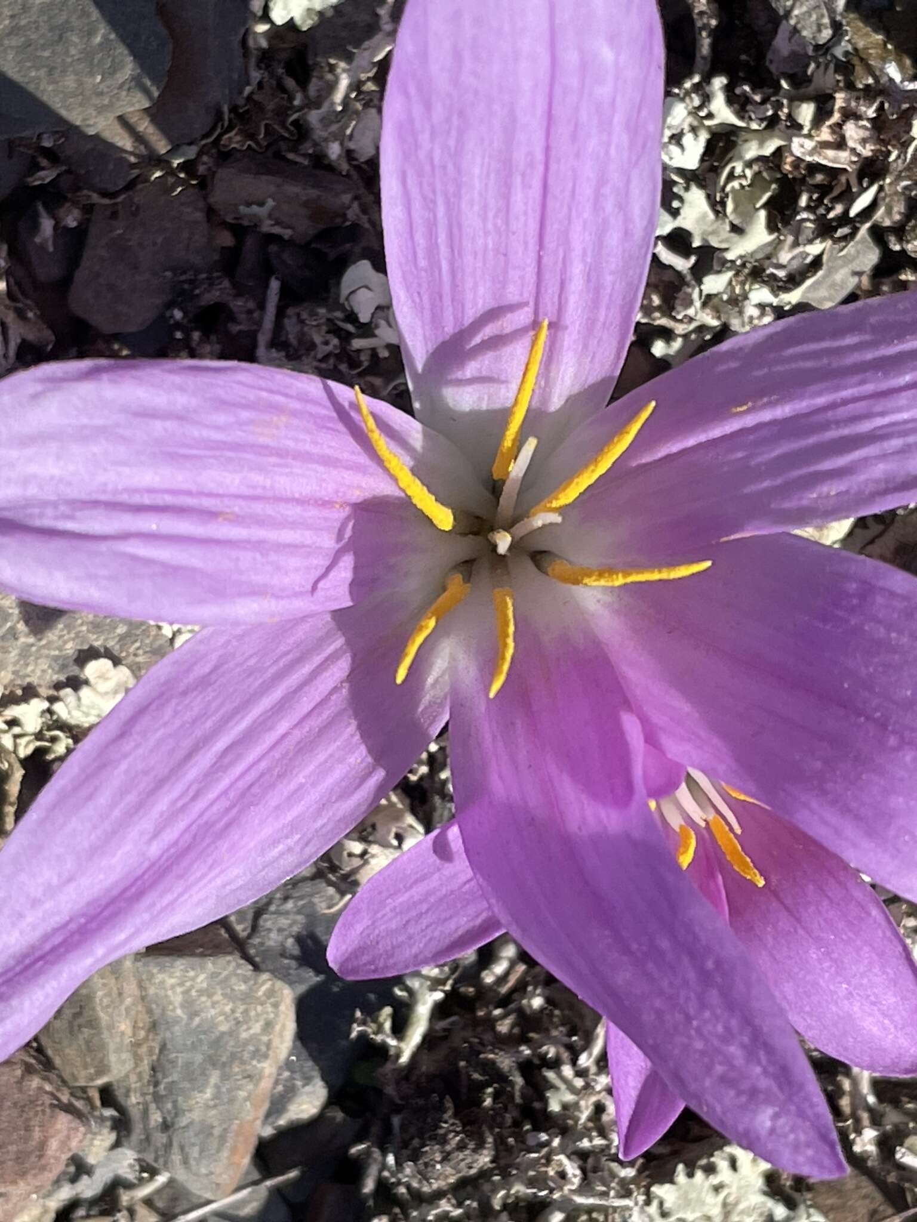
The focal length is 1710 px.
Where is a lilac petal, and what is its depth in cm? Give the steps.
Location: (617, 883)
Opposite edges: (460, 610), (802, 1172)
Apparent size = sqrt((802 - 460)^2 + (1172 - 610)^2) = 658 px
Real size: about 3.5 cm
Distance = focal length * real size / apparent size = 1710 * 3.5 / 658 = 9.1 cm
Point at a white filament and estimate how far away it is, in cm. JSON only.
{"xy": [514, 484], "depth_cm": 9.9}
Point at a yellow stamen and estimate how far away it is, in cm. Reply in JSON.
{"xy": [620, 573], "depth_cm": 9.4}
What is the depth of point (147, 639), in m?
0.134
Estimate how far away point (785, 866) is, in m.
0.106
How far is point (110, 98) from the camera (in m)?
0.124
